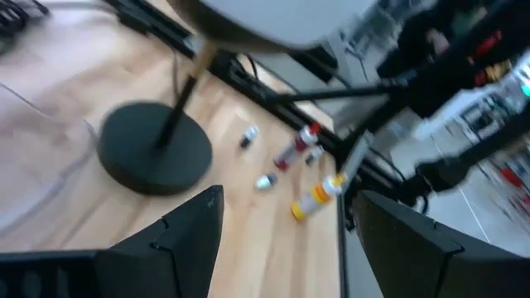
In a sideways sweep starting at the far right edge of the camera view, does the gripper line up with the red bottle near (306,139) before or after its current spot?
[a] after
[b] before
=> b
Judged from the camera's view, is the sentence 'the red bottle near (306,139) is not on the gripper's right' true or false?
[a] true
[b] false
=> b
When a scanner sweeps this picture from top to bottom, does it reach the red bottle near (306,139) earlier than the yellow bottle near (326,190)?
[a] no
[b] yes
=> b
